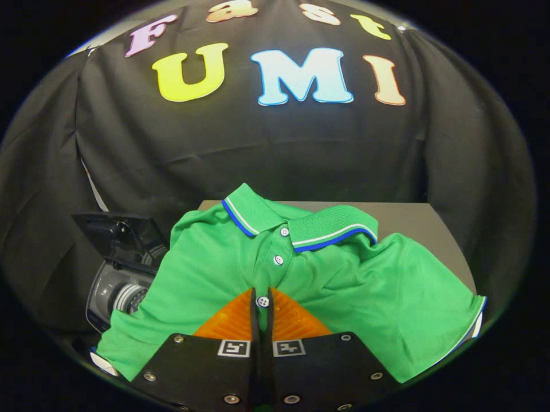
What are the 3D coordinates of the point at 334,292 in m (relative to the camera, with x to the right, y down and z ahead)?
(0.050, 0.081, 0.134)

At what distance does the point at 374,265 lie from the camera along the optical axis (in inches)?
5.96

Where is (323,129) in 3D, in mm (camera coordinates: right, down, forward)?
(178, -323, 618)

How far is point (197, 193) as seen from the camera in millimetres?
770

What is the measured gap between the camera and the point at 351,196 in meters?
0.776

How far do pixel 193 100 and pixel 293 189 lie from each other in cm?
58.4

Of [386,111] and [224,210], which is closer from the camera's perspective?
[224,210]

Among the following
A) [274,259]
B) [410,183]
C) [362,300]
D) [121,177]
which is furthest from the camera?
[410,183]

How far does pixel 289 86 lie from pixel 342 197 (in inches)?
21.93

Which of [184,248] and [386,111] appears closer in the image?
[184,248]

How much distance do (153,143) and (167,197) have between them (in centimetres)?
28.6

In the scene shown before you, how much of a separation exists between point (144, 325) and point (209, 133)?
712 mm

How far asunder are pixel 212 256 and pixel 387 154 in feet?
2.491

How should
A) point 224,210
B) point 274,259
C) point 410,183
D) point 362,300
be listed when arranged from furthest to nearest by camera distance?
point 410,183 > point 224,210 > point 274,259 > point 362,300

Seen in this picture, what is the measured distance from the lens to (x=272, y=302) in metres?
0.111

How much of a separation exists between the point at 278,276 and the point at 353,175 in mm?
684

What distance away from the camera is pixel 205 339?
2.38 inches

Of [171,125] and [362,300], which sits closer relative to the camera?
[362,300]

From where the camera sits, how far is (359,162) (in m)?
0.680

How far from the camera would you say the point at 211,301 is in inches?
5.32

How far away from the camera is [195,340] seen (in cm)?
5.7

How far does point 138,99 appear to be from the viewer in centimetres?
48.3

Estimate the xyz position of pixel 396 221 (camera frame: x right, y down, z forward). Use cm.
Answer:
(16.9, 2.2, 22.0)
